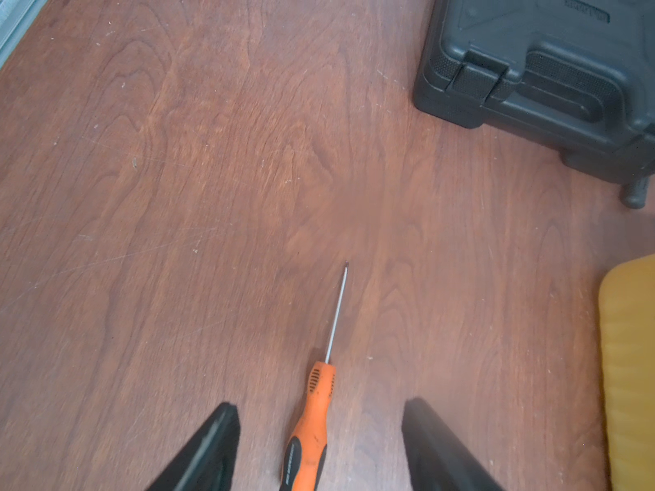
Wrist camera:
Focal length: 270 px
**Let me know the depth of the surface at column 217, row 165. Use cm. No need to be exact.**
It's 23 centimeters away.

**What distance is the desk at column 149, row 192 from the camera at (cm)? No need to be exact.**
I'd say 22 centimeters.

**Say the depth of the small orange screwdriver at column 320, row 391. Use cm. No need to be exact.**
Its depth is about 18 centimeters.

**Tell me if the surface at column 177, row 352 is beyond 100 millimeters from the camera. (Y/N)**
Y

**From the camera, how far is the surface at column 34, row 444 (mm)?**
Maybe 166 millimeters.

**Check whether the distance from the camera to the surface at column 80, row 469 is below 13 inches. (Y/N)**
Y

